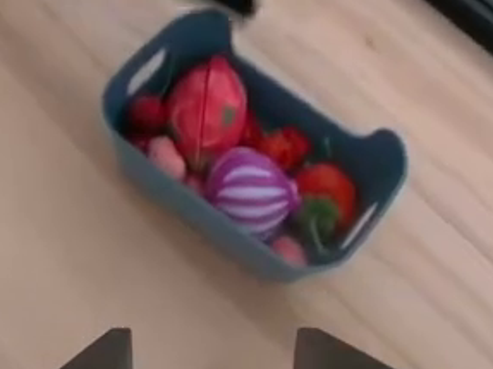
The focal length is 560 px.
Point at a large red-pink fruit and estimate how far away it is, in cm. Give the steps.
Pixel: (205, 103)
Edges: (184, 76), (231, 146)
Span in the image = √((231 − 184)² + (146 − 76)²) = 84 px
Physical span ≈ 5.0 cm
Distance = focal length × physical span ÷ span in the image = 560 × 5.0 ÷ 84 = 33.3 cm
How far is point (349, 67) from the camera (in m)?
0.391
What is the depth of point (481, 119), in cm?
38.6
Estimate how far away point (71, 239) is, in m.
0.330
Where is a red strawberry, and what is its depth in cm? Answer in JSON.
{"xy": [145, 108], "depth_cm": 32.1}
